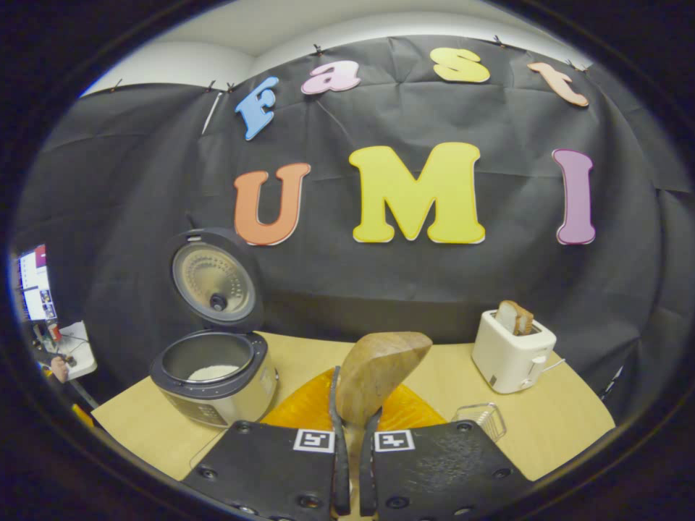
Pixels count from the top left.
Prompt: What distance separates the white toaster seen at (512, 351) from the camera? Roughly is fine. Use a full sentence.
Response: In camera coordinates, the white toaster seen at (512, 351) has a depth of 36 centimeters.

Prompt: What distance separates the spot at (438, 221) from the camera? Roughly is fine. Use a full sentence.
Response: In camera coordinates, the spot at (438, 221) has a depth of 59 centimeters.

Prompt: What distance separates the wooden spoon seen at (376, 373) from the camera? Roughly is fine. Use a full sentence.
Response: In camera coordinates, the wooden spoon seen at (376, 373) has a depth of 8 centimeters.

Prompt: What distance separates the spot at (407, 443) from the camera? Roughly is fine. Use a full sentence.
Response: In camera coordinates, the spot at (407, 443) has a depth of 6 centimeters.

Prompt: What distance separates the spot at (465, 362) from the camera? Roughly is fine. Use a full sentence.
Response: In camera coordinates, the spot at (465, 362) has a depth of 54 centimeters.

Prompt: What distance separates the spot at (385, 410) from the camera? Roughly is fine. Use a full sentence.
Response: In camera coordinates, the spot at (385, 410) has a depth of 9 centimeters.

